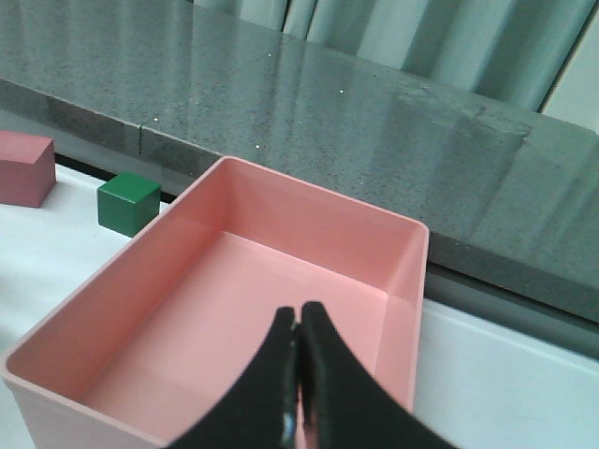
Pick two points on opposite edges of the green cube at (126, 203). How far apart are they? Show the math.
Actual span ~ 6.7 cm
Endpoints: (116, 231), (137, 176)
Apparent span = sqrt((137 - 116)**2 + (231 - 176)**2) = 59 px
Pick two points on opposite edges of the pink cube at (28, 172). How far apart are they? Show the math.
Actual span ~ 8.2 cm
Endpoints: (28, 135), (28, 206)
Apparent span = 206 - 135 = 71 px
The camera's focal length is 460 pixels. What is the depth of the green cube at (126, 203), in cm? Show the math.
Depth = focal length * actual span / apparent span = 460 * 6.7 / 59 = 52.2 cm
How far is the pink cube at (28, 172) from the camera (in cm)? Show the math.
Depth = focal length * actual span / apparent span = 460 * 8.2 / 71 = 53.1 cm
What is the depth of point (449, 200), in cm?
57.4
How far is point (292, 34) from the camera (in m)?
1.084
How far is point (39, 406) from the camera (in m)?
0.266
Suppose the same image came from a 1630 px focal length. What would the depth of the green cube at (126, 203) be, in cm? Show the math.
Depth = focal length * actual span / apparent span = 1630 * 6.7 / 59 = 185.1 cm
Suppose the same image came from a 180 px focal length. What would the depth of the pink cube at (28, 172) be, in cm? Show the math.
Depth = focal length * actual span / apparent span = 180 * 8.2 / 71 = 20.8 cm
